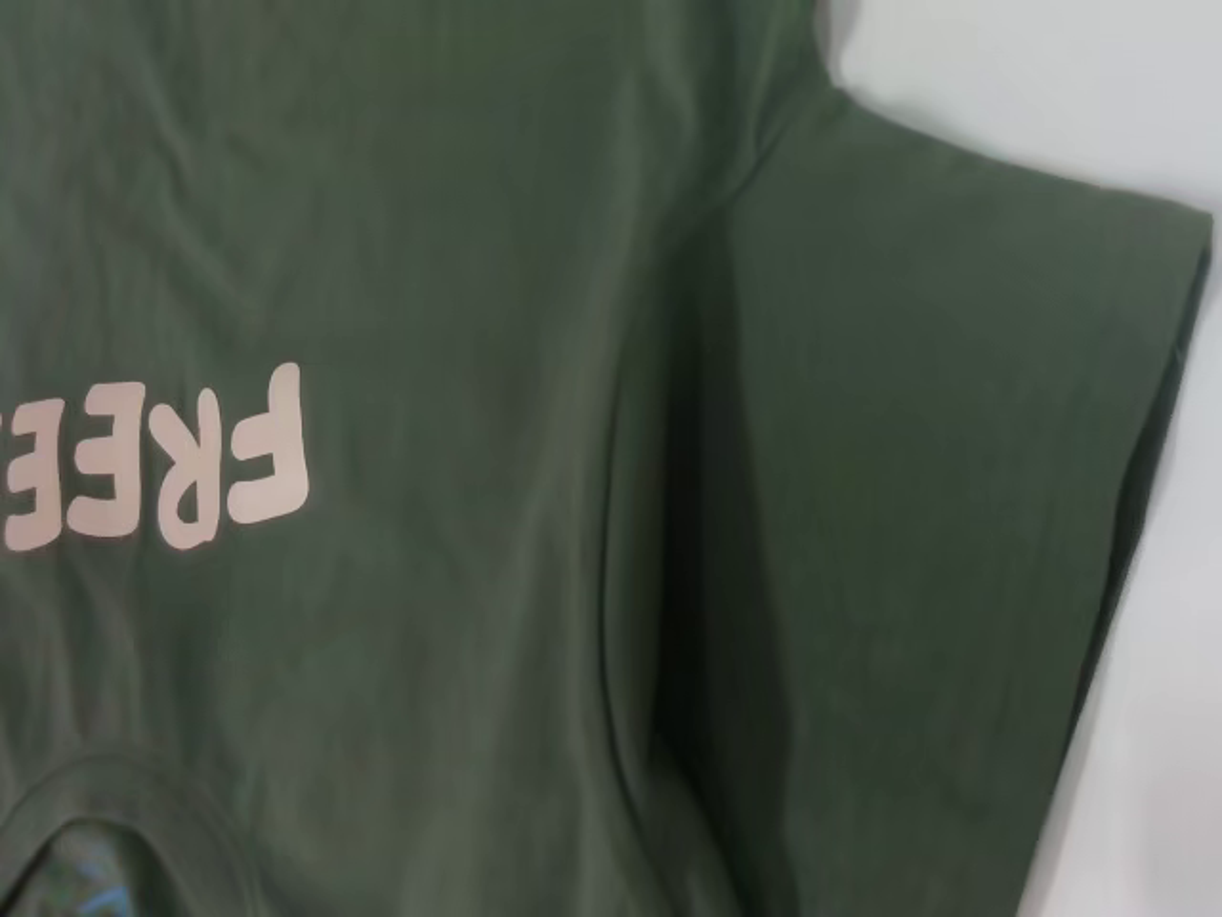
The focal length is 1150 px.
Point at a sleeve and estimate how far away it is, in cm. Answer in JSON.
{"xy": [936, 333], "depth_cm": 25.6}
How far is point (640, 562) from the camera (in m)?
0.273
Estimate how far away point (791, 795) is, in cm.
25.7
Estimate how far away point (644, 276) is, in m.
0.296
